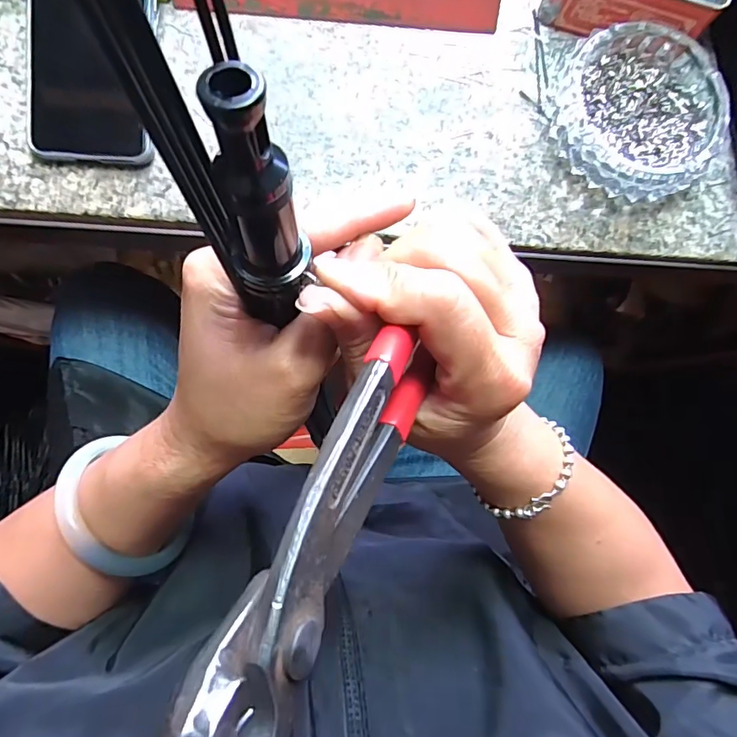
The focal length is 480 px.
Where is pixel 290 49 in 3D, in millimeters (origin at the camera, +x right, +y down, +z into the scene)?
(-56, -229, 334)

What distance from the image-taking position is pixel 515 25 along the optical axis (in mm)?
352

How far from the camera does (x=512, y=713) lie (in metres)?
0.205

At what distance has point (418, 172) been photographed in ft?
1.090

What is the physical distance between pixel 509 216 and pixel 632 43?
156mm

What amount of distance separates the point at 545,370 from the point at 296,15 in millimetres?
371

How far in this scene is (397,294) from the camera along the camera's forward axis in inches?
5.50

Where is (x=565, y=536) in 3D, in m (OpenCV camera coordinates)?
(0.099, 0.084, 0.243)

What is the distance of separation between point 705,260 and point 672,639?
10.28 inches

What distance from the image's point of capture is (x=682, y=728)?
219 millimetres

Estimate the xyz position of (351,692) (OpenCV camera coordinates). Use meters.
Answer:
(-0.007, 0.137, 0.209)

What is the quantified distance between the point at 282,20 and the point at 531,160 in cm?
20.7

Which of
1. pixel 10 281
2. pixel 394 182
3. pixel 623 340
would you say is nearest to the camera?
pixel 394 182

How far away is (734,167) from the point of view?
1.165ft

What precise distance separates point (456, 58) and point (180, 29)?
0.198m

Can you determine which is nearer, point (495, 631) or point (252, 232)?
point (252, 232)

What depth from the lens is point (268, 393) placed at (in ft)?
0.545

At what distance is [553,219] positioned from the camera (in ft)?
1.113

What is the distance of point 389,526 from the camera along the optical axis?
1.238 feet

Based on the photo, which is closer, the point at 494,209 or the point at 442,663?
the point at 442,663

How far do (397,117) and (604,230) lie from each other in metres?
0.171

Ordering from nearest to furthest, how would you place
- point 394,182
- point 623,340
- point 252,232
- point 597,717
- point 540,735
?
1. point 252,232
2. point 540,735
3. point 597,717
4. point 394,182
5. point 623,340

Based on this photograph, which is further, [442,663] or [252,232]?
[442,663]
